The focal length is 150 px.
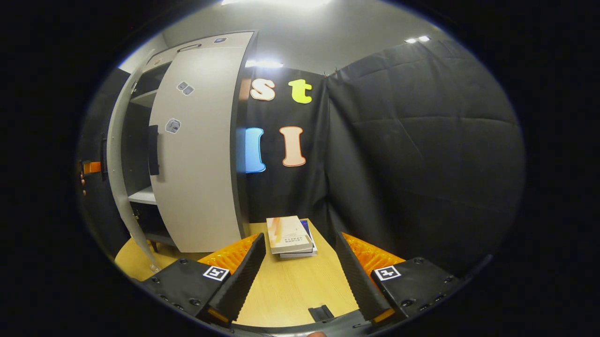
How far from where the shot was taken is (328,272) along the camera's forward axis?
51.7 cm

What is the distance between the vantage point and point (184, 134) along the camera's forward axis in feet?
1.045

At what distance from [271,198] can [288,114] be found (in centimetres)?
71.2

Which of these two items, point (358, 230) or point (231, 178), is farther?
point (358, 230)

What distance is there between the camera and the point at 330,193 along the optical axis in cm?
115.5

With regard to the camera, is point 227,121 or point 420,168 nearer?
point 227,121

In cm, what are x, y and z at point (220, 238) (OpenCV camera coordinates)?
(-28.2, 27.0, 42.6)

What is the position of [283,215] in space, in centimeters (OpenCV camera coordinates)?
(-12.3, 37.4, 109.3)

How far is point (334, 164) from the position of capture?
1.104 meters

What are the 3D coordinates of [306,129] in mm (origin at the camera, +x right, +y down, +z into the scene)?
(50, -372, 1122)

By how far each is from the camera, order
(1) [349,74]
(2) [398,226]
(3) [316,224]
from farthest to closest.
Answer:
(3) [316,224], (1) [349,74], (2) [398,226]

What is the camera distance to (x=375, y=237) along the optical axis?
76.9 cm

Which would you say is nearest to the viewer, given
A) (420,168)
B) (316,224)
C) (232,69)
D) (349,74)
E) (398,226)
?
(232,69)

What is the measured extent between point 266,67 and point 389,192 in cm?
139.8

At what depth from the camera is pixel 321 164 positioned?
47.19 inches

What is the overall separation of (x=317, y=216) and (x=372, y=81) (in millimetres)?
1235

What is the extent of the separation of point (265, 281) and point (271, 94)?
4.221 feet

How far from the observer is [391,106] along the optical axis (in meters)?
0.634

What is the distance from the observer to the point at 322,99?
1163 mm

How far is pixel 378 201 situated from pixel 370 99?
708mm

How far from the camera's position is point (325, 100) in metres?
1.163

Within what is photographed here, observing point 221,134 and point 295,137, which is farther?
point 295,137

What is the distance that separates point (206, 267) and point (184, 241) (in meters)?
0.529
